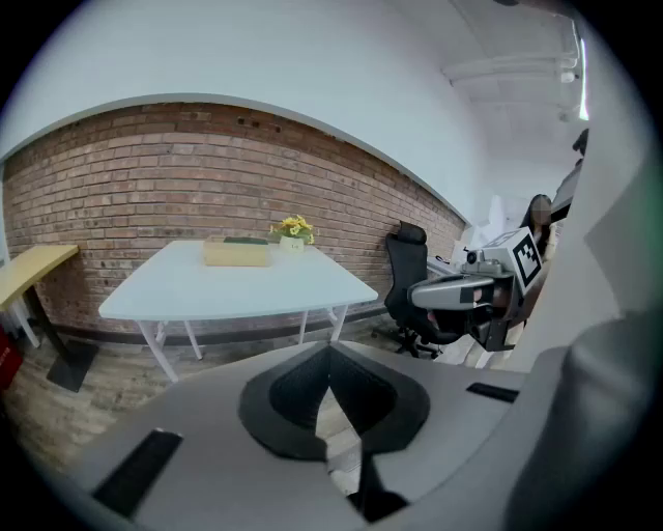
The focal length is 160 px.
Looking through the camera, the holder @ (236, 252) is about 19.0 inches away.
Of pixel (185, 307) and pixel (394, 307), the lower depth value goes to pixel (185, 307).
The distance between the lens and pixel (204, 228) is 26.2 inches.
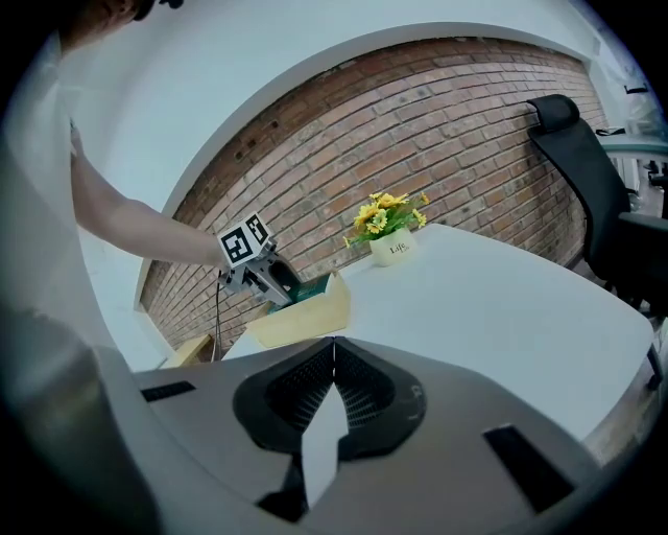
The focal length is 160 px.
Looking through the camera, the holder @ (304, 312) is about 11.0 inches away.
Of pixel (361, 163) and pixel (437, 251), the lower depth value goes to pixel (437, 251).
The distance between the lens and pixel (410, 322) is 8.2 inches.
